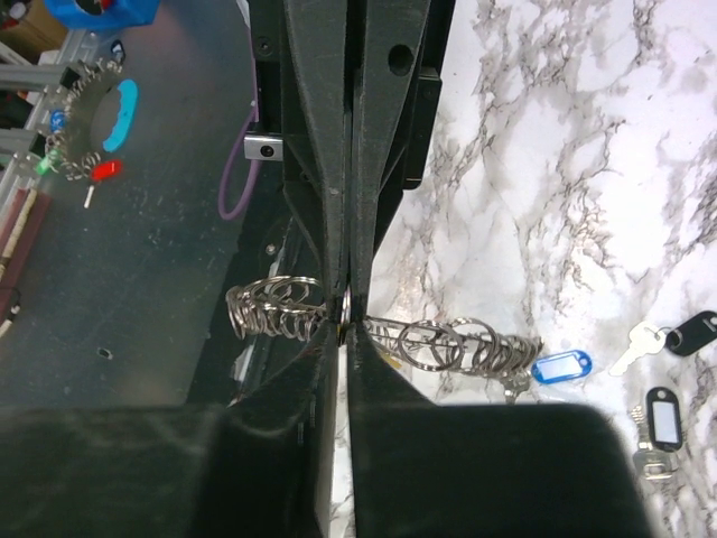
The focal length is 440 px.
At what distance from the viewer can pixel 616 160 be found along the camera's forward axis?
40.8 cm

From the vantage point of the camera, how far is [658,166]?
1.298ft

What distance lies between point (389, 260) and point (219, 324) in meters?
0.203

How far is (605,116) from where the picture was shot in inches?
16.64

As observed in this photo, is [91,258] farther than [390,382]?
Yes

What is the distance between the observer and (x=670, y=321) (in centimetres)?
36.0

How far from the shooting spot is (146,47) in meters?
0.661

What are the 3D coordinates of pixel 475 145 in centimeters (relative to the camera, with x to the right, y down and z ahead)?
(11.8, -13.1, 45.6)

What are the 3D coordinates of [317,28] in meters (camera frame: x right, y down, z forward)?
(-0.013, -0.073, 0.132)

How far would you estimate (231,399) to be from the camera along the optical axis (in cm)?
45.8

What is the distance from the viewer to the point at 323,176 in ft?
0.443

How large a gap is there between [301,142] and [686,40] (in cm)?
45.2

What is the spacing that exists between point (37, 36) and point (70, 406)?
6.043ft

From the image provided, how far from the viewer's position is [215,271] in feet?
1.671

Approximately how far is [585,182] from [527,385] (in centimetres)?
19.7

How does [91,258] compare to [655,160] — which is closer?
[655,160]

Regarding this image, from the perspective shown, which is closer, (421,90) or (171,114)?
(421,90)

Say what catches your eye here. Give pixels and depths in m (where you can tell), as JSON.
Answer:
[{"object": "blue plastic tag", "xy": [560, 367], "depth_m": 0.372}, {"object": "keyring", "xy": [437, 342]}]
